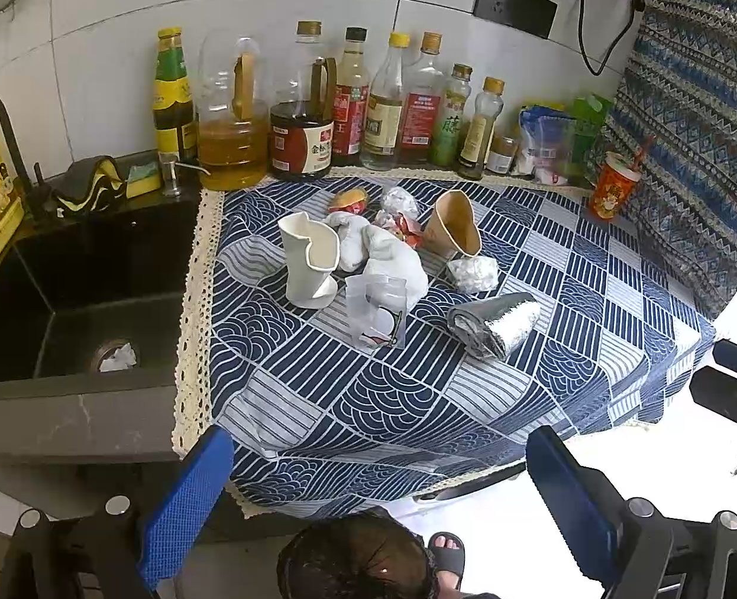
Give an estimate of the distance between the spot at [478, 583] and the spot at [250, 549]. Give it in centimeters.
I get 70.7 centimetres.

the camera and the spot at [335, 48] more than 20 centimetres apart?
yes

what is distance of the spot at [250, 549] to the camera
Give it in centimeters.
That's 83.8 centimetres.

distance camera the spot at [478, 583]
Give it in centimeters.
The spot at [478, 583] sits about 83.8 centimetres away.

